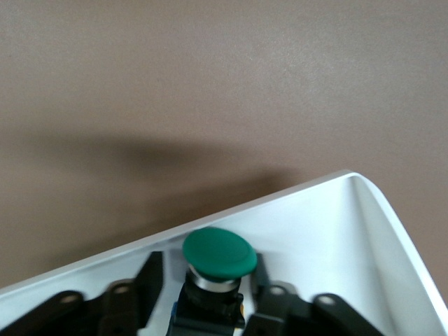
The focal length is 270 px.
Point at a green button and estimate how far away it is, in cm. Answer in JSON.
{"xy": [218, 253], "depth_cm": 14.1}
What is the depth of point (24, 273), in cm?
25.9
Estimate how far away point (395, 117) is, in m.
0.225
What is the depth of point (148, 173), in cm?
23.6
